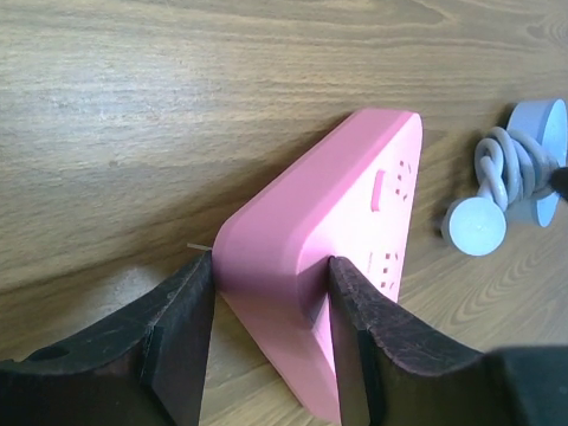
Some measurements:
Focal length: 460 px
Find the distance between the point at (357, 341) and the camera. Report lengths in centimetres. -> about 8.3 cm
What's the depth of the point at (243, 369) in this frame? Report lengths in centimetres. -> about 19.9 cm
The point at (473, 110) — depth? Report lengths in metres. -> about 0.330 m
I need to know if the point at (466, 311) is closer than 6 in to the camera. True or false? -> false
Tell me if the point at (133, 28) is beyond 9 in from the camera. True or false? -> false
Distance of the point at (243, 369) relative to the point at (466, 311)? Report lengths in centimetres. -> about 22.0 cm
